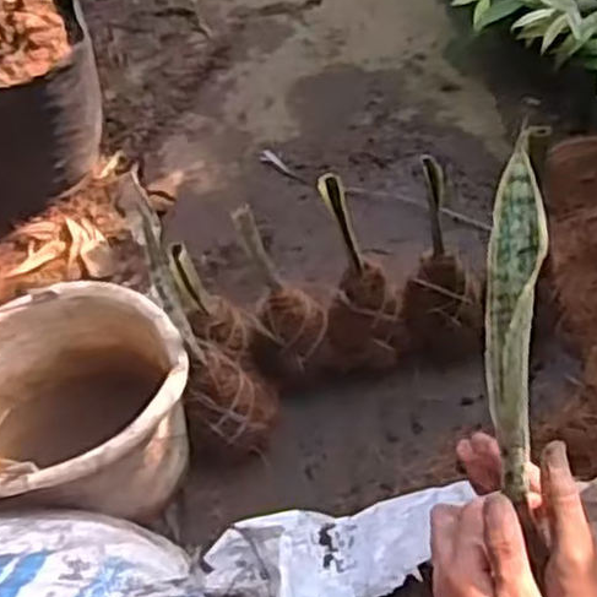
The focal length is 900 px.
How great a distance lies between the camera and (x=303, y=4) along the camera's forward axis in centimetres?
138.0

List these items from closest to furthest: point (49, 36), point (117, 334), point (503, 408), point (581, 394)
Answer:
point (503, 408)
point (581, 394)
point (117, 334)
point (49, 36)

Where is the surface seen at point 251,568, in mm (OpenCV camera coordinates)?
(-40, 242, 811)

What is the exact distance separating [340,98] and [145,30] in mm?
345

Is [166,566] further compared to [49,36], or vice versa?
[49,36]

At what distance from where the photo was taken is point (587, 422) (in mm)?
797

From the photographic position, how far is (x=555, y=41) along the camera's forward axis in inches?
36.70

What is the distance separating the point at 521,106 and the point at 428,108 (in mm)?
127

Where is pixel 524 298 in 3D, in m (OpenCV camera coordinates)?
(0.133, 0.000, 0.517)

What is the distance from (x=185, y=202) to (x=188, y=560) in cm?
51.9

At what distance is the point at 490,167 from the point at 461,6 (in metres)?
0.266

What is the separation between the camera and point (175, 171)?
1203 mm

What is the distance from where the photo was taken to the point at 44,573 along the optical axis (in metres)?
0.684

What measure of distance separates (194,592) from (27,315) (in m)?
0.333

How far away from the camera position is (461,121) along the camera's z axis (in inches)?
46.50

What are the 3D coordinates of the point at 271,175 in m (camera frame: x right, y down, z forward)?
(-0.032, -0.157, 1.176)

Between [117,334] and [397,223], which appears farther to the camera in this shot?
[397,223]

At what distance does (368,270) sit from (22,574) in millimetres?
405

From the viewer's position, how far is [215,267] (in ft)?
3.524

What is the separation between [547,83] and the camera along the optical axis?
116.8 cm

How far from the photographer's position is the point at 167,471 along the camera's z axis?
868 millimetres

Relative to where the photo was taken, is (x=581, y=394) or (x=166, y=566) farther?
(x=581, y=394)

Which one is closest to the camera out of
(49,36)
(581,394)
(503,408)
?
(503,408)
